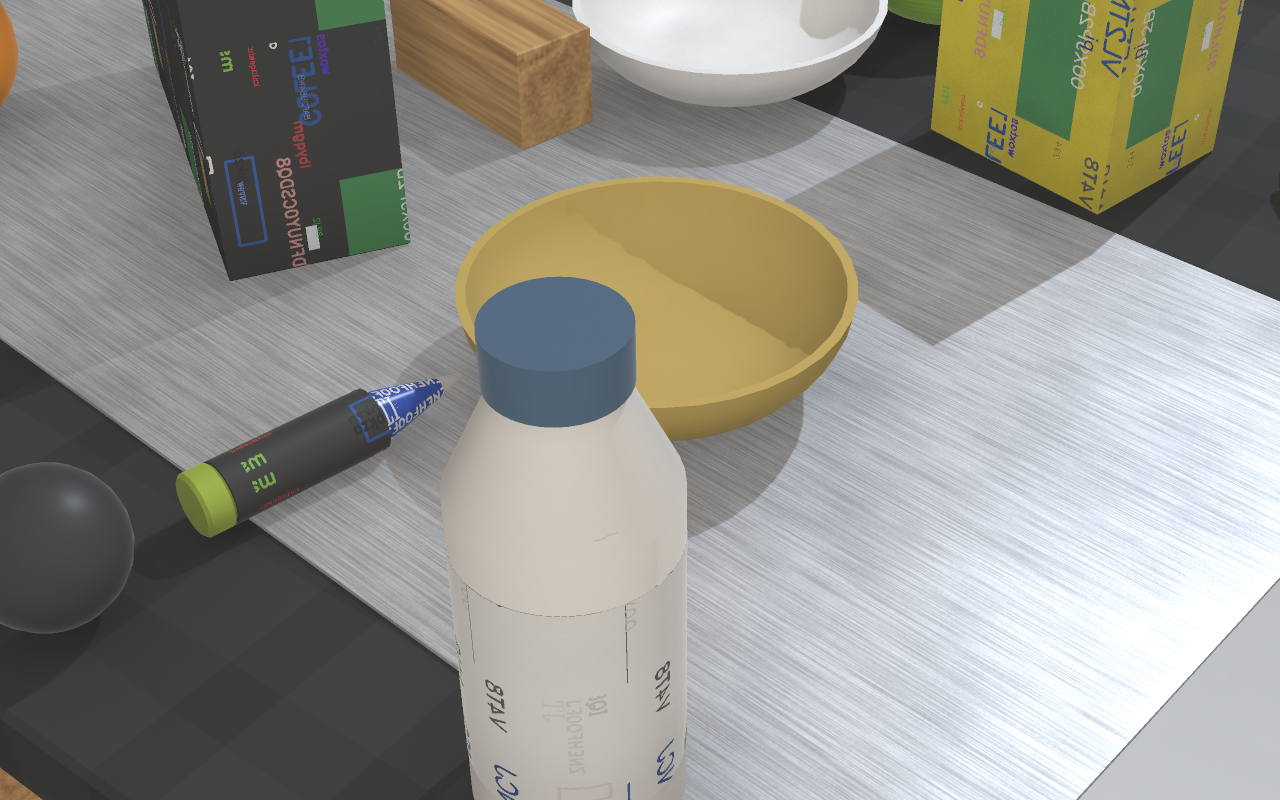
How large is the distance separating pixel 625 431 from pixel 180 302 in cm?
26.9

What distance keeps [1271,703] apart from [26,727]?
56.79 inches

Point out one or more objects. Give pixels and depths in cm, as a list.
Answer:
- marker (301, 453): 48.6 cm
- block (500, 62): 62.4 cm

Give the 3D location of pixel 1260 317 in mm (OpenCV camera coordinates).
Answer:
(190, -25, 554)

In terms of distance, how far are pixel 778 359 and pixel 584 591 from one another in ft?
0.644

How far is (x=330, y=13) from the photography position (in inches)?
21.06

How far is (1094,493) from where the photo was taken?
492 mm

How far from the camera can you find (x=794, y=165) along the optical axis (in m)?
0.628

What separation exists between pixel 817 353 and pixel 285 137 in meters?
0.182

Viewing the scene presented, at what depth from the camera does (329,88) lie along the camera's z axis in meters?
0.549

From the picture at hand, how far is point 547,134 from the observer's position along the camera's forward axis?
0.641m

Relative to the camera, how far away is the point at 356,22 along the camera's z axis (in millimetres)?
539

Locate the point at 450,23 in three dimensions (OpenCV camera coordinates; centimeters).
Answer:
(-6.7, -13.3, 64.0)

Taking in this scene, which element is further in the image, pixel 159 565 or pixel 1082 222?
pixel 1082 222

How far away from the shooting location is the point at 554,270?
0.554m

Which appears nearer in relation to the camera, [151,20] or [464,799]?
[464,799]

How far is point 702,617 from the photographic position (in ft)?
1.501

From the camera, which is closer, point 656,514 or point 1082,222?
point 656,514
